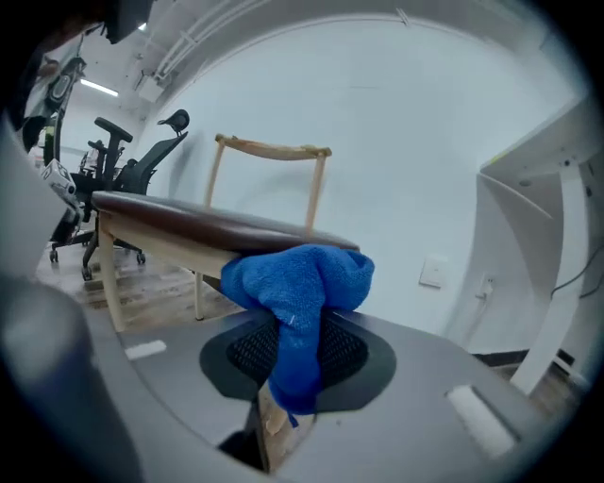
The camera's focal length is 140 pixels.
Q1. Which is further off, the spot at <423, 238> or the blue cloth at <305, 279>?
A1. I'd go with the spot at <423, 238>.

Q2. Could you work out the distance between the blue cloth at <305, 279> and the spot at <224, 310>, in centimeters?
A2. It comes to 66.9 centimeters.

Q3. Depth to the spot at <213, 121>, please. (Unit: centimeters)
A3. I'd say 75.6 centimeters.

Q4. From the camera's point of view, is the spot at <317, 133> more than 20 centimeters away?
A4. yes

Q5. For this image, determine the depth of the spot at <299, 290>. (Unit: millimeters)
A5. Close to 64 millimeters.

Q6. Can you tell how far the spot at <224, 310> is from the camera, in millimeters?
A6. Around 549 millimeters.

